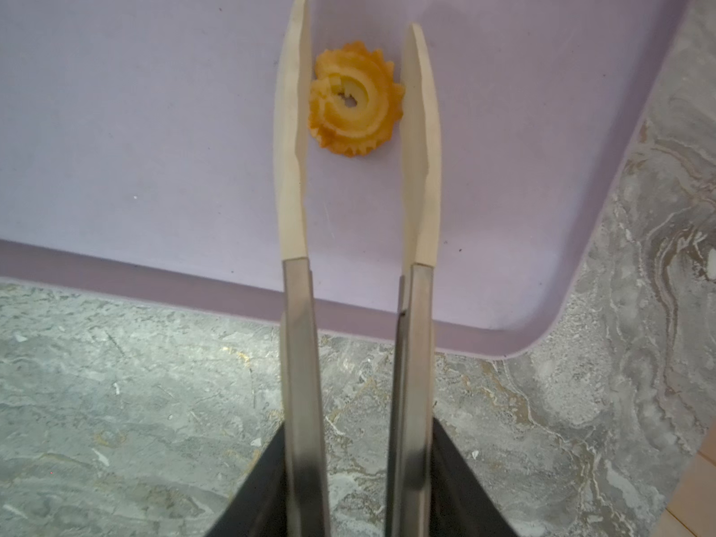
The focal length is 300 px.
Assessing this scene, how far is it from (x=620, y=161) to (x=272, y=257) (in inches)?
6.92

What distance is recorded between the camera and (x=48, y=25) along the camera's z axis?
0.11 metres

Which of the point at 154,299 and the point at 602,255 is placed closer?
the point at 154,299

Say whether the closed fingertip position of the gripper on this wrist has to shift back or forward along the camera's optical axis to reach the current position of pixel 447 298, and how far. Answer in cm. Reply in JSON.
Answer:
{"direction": "forward", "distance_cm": 6.9}

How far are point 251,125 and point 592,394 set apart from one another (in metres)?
0.26

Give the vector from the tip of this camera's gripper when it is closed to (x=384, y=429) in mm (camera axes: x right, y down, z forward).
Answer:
(9, 42, 90)

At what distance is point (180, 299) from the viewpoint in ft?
0.44

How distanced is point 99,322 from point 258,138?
0.11 metres

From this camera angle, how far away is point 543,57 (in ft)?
0.44

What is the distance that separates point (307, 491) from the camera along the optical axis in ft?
0.21

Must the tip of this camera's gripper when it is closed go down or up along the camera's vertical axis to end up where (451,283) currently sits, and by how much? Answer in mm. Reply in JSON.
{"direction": "up", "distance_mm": 42}

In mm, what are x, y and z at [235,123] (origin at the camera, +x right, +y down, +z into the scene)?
(-51, -57, 126)

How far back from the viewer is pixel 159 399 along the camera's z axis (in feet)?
0.52

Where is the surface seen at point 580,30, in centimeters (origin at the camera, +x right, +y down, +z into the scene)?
(10.1, -10.1, 13.3)

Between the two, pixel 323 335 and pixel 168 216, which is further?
pixel 323 335

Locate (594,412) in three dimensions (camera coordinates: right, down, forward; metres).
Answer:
(0.167, 0.095, 0.210)

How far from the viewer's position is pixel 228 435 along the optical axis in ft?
0.56

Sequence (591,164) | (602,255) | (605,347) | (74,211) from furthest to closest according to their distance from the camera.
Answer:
(605,347) → (602,255) → (591,164) → (74,211)

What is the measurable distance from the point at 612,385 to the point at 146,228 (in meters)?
0.29

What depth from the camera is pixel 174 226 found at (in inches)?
5.27

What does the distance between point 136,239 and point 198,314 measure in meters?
0.04

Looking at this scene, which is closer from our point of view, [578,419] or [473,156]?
[473,156]

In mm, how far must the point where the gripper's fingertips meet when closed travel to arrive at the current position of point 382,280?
75

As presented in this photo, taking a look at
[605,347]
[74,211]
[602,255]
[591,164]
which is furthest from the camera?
[605,347]

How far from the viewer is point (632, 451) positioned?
0.748 feet

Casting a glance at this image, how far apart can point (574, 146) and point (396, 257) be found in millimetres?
103

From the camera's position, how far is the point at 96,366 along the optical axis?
148 mm
